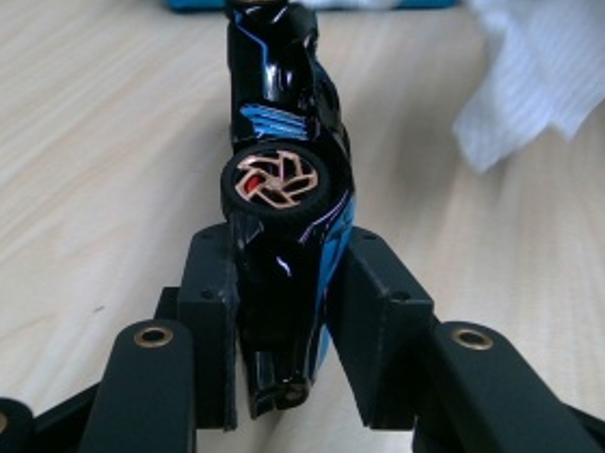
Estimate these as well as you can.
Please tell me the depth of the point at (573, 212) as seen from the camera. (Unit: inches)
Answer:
Around 7.9 inches.
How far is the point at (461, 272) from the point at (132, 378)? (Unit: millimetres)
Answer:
~137 millimetres
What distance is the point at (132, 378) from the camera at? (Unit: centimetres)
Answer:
Somewhere near 5.8 centimetres.
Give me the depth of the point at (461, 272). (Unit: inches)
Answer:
About 6.8 inches.
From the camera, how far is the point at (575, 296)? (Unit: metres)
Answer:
0.172 metres from the camera.
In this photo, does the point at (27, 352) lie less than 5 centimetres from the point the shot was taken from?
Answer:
no
